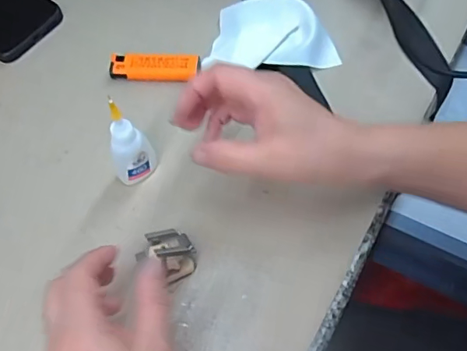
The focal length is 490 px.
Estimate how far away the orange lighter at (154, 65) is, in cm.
43.9
